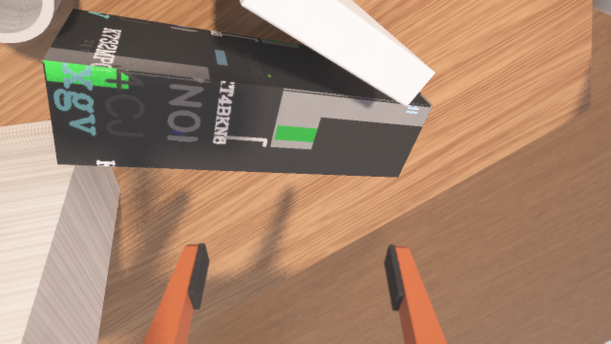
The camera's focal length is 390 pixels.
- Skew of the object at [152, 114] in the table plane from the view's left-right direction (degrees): 15
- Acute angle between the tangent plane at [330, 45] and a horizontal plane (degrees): 0
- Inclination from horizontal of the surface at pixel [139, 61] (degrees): 90
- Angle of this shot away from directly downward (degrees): 42
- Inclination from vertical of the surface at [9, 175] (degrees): 0
